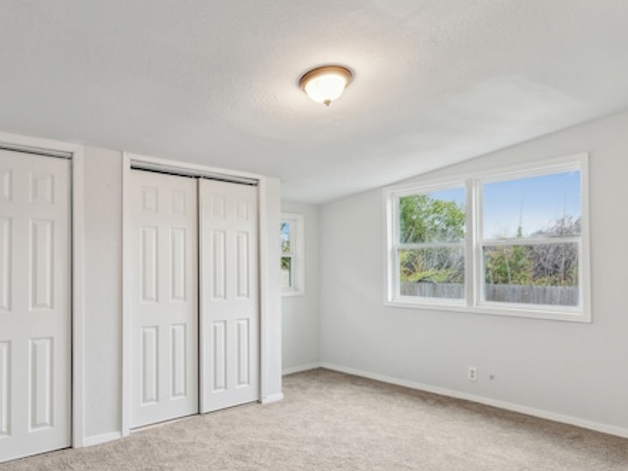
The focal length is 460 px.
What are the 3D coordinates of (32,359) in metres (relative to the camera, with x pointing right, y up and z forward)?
(-1.86, -0.82, 2.84)

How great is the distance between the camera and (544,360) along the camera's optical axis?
400cm

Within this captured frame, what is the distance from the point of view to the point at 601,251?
3779 millimetres

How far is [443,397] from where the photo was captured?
4.45m

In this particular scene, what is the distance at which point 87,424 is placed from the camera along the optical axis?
303cm

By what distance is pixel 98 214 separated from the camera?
10.5ft

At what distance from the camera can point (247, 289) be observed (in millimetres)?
4160

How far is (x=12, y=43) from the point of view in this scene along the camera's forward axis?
6.40 ft

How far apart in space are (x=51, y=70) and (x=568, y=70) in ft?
9.50

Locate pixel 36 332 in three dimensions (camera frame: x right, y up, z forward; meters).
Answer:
(-1.84, -0.64, 2.87)

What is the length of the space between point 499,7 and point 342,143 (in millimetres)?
1632

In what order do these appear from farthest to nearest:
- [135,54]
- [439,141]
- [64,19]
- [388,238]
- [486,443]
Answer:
[388,238] > [439,141] > [486,443] > [135,54] > [64,19]

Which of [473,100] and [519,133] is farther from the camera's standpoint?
[519,133]

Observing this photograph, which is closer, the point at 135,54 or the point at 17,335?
the point at 135,54

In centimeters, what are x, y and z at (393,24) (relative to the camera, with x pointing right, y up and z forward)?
(36, 97, 226)

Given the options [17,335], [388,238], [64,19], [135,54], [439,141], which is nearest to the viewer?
[64,19]

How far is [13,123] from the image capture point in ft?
8.72

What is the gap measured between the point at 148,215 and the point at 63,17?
73.2 inches

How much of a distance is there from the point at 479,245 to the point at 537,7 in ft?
8.32

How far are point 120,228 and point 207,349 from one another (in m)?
1.26

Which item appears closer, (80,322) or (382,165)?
(80,322)

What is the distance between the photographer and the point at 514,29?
247 cm

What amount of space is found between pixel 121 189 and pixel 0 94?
1082mm
